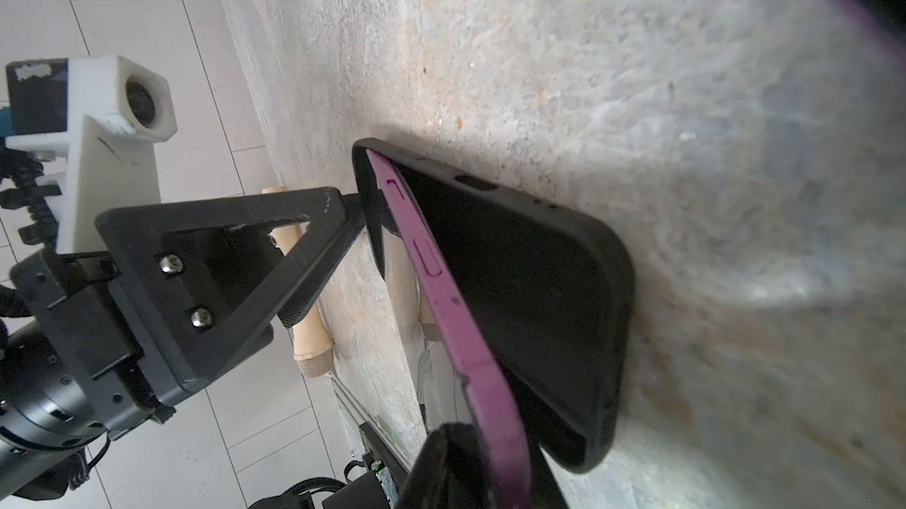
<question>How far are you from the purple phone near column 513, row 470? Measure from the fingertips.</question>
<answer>3.5cm</answer>
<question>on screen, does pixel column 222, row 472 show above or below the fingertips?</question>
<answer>below</answer>
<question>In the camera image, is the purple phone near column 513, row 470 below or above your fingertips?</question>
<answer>below</answer>
